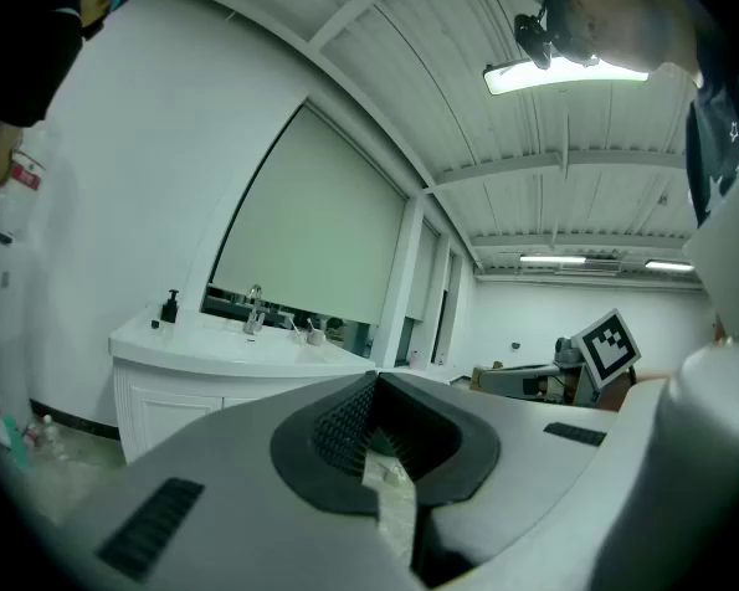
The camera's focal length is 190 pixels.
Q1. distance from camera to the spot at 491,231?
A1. 298.2 centimeters.

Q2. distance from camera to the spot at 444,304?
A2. 353.0 centimeters.

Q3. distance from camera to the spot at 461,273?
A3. 346.9 centimeters.

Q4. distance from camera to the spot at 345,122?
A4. 130.9 centimeters.

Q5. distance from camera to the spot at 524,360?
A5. 347.2 centimeters.

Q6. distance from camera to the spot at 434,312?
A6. 277.5 centimeters.

